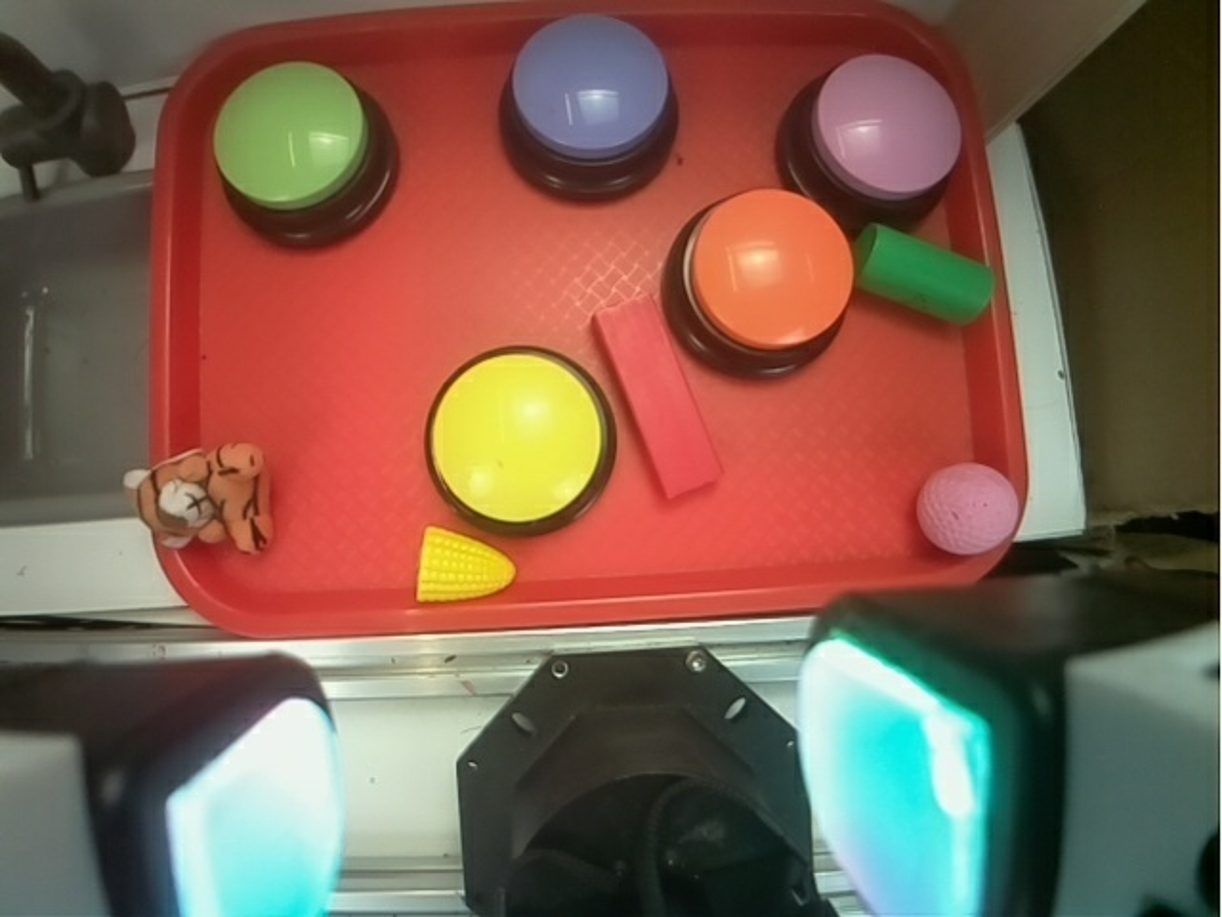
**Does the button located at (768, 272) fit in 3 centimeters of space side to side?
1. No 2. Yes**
1

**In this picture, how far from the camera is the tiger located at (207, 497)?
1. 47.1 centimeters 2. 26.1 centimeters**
2

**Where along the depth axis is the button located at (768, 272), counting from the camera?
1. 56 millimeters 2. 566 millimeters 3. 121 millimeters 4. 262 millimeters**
4

